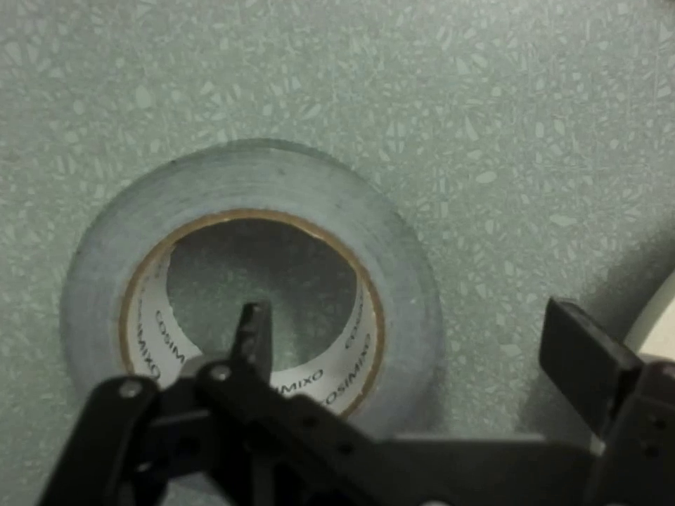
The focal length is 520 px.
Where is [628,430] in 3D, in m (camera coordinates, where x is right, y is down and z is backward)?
(0.050, 0.031, -0.092)

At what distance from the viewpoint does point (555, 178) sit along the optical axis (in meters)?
0.202

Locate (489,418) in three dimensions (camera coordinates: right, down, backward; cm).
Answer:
(6.6, 7.2, -22.8)

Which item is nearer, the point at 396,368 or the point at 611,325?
the point at 396,368

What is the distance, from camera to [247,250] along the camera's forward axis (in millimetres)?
205

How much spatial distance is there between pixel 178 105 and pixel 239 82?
24 millimetres

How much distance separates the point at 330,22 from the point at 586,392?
5.59 inches

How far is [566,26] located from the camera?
0.188 metres

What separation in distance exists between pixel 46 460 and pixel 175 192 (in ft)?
0.517

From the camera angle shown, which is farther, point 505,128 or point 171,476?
point 505,128

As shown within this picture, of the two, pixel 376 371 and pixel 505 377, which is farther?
pixel 505 377

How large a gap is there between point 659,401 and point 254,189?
0.105 meters

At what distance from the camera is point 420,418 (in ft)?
0.741

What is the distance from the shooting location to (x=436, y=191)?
7.91 inches

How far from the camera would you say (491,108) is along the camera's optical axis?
194mm

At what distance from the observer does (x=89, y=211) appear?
0.194 meters

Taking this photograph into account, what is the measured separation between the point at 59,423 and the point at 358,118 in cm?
18.1

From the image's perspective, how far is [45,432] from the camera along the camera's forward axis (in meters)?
0.218

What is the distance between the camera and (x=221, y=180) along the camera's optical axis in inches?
5.67

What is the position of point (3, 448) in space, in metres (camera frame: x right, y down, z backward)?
(-0.147, 0.086, -0.218)

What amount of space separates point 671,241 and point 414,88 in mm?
119

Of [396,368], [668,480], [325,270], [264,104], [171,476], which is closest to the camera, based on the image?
[668,480]

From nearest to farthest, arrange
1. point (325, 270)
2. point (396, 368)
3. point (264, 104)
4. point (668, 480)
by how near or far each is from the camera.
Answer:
1. point (668, 480)
2. point (396, 368)
3. point (264, 104)
4. point (325, 270)
